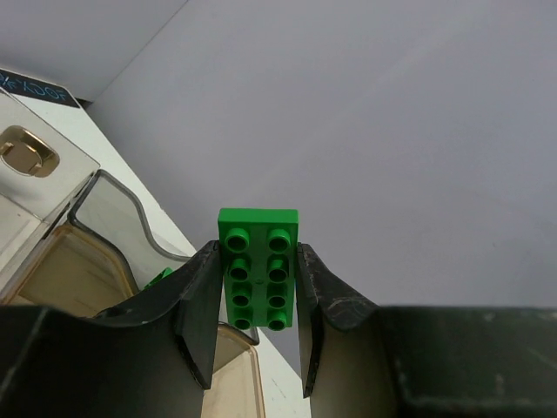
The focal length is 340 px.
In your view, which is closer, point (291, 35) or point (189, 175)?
point (291, 35)

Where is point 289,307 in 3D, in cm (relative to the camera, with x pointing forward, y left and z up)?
(15.7, -0.8, -4.4)

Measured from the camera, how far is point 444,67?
40.8cm

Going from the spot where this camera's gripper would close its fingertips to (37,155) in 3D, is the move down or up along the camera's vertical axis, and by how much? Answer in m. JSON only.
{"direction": "up", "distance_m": 0.057}

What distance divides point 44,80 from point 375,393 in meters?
0.483

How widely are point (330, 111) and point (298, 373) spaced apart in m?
0.349

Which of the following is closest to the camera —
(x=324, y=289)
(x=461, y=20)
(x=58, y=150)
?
(x=324, y=289)

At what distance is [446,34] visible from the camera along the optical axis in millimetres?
404

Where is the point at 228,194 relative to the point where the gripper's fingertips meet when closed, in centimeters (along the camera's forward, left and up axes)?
(31.9, 5.4, 4.1)

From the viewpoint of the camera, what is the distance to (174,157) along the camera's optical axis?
474mm

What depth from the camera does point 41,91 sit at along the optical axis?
37.4cm

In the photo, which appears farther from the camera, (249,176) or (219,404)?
(249,176)

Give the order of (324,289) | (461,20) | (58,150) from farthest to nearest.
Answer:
(461,20), (58,150), (324,289)

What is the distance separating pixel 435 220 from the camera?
1.418 feet

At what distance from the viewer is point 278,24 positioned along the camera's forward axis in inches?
16.98

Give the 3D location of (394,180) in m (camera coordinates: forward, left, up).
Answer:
(0.434, -0.156, 0.040)

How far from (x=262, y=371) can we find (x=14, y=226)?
10.53 inches

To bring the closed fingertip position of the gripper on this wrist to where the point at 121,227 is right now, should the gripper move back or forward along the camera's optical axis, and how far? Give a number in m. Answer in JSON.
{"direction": "forward", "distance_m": 0.123}

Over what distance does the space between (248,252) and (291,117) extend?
0.337 m

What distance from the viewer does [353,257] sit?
45.2 centimetres

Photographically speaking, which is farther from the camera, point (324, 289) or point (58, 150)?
point (58, 150)

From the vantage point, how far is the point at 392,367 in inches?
1.43

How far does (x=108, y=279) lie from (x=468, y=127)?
1.386 feet

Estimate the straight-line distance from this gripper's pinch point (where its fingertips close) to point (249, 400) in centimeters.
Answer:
13.5

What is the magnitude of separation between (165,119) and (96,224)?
24.4cm

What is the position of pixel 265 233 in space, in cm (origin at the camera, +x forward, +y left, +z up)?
(13.4, 0.2, -0.8)

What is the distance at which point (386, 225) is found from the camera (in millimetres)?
441
